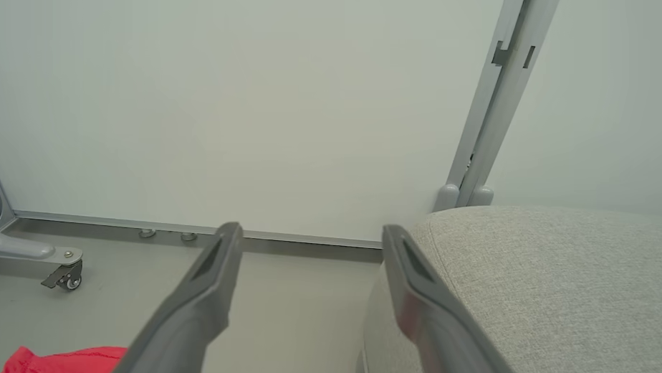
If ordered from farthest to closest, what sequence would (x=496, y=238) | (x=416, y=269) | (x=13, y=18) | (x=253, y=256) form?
(x=253, y=256) → (x=13, y=18) → (x=496, y=238) → (x=416, y=269)

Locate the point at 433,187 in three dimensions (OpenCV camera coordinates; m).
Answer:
(0.206, 0.004, 0.733)

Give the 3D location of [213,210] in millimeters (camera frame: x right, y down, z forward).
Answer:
(-256, 53, 745)

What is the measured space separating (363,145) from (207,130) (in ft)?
0.98

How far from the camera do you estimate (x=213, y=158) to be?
68.5 centimetres

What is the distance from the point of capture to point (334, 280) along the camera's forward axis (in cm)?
78.0

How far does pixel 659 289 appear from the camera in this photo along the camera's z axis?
311mm

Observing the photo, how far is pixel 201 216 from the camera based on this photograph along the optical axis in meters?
0.75

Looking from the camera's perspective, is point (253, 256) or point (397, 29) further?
point (253, 256)

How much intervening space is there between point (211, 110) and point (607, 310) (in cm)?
61.1

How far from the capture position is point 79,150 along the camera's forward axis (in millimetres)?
666

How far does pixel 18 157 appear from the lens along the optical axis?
0.67 m

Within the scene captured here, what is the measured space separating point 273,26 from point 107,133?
0.38m

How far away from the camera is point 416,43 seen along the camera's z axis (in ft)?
1.97

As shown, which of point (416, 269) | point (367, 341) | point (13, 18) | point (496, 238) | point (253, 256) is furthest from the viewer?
point (253, 256)

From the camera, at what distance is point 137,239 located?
2.679 ft

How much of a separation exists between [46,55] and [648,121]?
108.7cm

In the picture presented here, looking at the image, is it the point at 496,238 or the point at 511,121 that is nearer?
the point at 496,238

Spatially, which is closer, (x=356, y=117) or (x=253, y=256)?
(x=356, y=117)

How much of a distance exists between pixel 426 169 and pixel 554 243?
35.9cm

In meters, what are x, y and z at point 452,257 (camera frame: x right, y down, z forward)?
(0.125, 0.074, 0.372)

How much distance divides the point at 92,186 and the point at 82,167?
4.7 centimetres

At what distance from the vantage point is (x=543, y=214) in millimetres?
425
